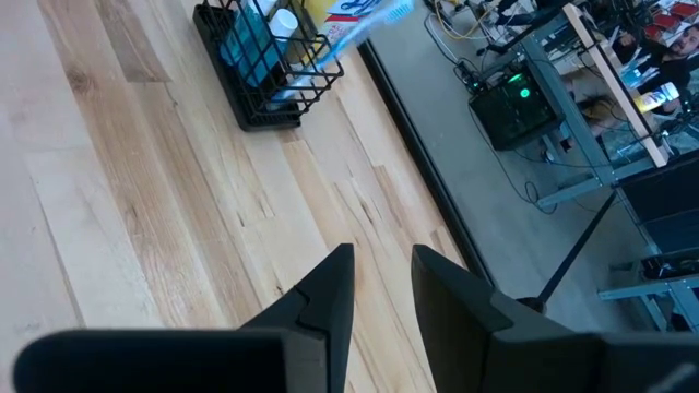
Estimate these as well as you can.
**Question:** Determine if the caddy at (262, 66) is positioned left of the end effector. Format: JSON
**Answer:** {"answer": true}

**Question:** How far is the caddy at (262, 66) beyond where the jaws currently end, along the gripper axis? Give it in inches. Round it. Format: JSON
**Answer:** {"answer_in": 11}

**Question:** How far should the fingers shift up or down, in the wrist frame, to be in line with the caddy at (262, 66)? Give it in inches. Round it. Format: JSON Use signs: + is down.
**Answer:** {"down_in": -2}

